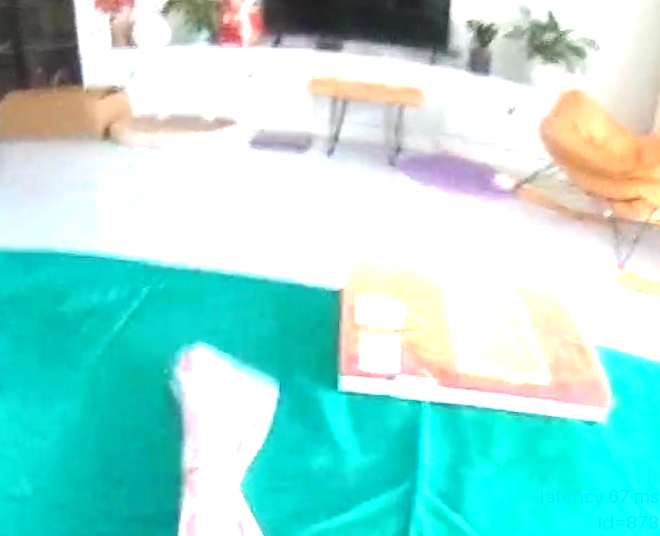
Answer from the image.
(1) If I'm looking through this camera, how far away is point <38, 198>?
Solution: 2.06 m
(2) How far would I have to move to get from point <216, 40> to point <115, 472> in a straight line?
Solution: 2.77 m
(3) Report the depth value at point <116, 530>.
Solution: 0.27 m
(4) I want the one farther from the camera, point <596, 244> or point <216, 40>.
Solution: point <216, 40>
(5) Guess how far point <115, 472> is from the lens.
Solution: 0.30 m
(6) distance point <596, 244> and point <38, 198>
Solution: 2.12 m
